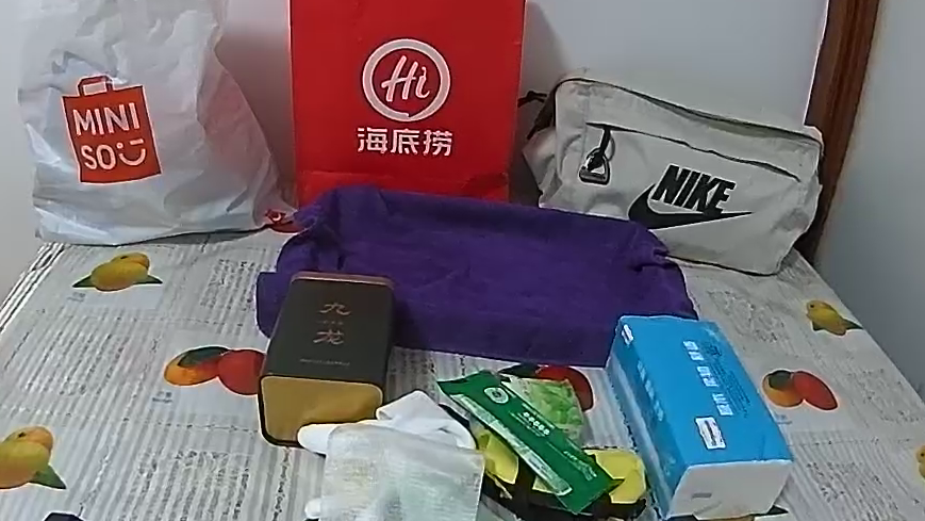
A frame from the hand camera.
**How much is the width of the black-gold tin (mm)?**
79 mm.

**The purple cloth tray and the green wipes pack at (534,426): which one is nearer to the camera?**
The green wipes pack.

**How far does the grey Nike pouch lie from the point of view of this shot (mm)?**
631 mm.

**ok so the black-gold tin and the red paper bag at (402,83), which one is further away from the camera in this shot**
The red paper bag.

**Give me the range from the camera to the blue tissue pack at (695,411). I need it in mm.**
389 mm.

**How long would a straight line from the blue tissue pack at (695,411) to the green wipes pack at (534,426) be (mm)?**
109 mm.

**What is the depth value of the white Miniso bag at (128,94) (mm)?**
519 mm.

